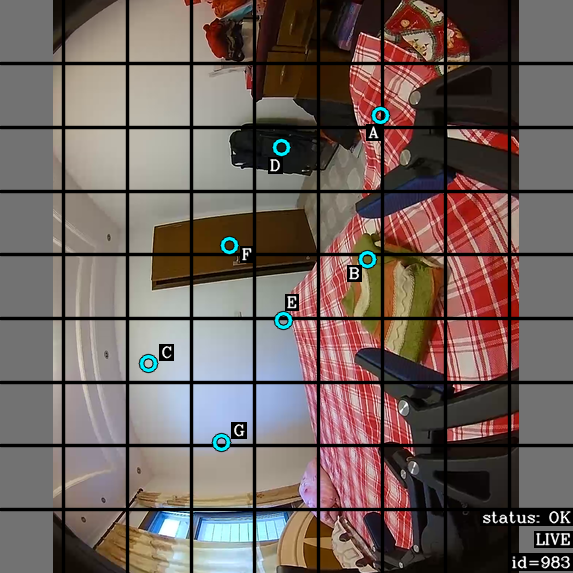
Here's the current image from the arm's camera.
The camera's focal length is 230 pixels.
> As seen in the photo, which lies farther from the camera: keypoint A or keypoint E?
keypoint E
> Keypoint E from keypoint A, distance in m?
2.37
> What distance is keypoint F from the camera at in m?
2.63
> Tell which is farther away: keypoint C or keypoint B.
keypoint C
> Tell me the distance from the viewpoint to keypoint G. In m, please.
2.03
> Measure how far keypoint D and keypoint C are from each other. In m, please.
2.68
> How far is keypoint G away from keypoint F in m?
2.34
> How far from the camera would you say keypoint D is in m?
1.66
